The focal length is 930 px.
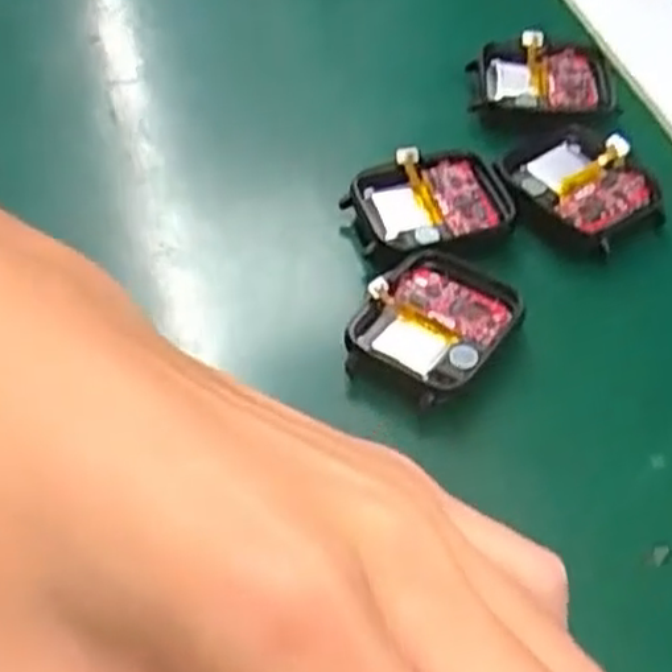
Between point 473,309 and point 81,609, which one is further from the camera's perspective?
point 473,309

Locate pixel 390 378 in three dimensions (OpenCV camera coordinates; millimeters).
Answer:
(14, 11, 238)

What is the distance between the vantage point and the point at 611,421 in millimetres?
236

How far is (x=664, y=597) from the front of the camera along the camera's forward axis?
20.6 cm

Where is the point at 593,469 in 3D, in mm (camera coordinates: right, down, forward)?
(63, 33, 226)

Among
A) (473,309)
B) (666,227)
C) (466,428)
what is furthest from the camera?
(666,227)

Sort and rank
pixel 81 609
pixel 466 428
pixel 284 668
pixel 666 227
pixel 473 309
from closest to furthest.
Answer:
pixel 284 668, pixel 81 609, pixel 466 428, pixel 473 309, pixel 666 227

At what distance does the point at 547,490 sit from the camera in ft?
0.72

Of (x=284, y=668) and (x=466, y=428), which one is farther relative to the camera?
(x=466, y=428)

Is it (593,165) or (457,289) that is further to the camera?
(593,165)

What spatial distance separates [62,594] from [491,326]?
5.58 inches

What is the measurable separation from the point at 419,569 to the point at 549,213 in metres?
0.16

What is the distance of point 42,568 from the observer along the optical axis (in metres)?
0.15

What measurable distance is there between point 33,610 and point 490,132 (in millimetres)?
222

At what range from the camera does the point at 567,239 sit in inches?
10.68

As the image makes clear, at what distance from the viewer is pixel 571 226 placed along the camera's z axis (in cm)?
27.4

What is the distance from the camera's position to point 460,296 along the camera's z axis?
0.26 meters

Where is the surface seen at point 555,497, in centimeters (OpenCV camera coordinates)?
(5.3, 3.9, 22.0)

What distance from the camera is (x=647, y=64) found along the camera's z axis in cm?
60.3

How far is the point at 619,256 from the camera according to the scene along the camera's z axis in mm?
270

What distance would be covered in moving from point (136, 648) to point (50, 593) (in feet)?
0.06

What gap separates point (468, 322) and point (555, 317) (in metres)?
0.02

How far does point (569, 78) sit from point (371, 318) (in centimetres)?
12.5
